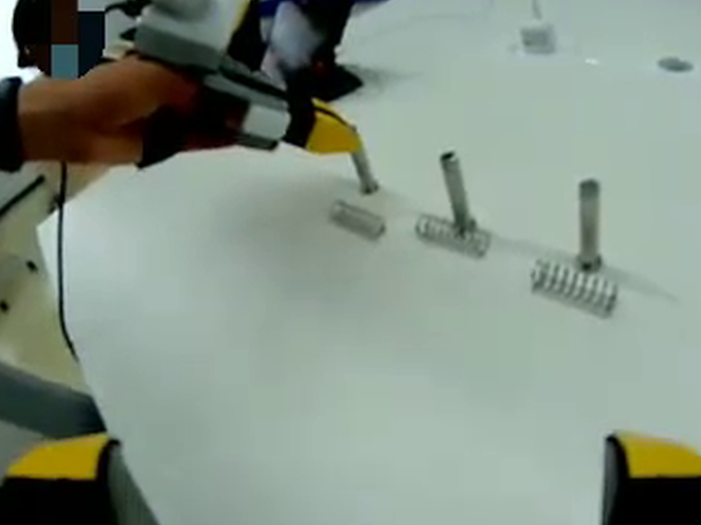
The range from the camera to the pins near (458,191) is 28.9 cm.
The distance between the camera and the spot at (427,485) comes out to 19.4 cm.
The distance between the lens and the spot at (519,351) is 22.9 cm.
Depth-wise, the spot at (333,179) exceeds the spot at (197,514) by 20.5 cm.
